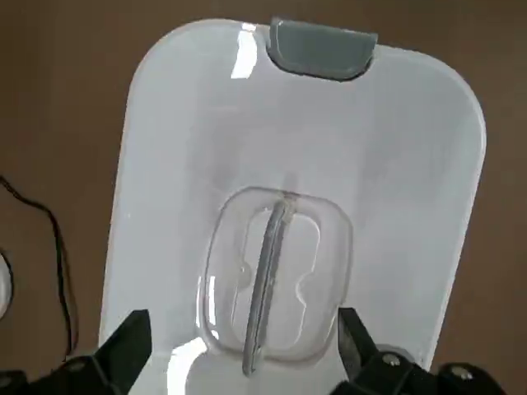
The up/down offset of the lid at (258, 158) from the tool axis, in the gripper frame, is 7 centimetres up.
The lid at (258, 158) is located 10 centimetres from the end effector's fingertips.
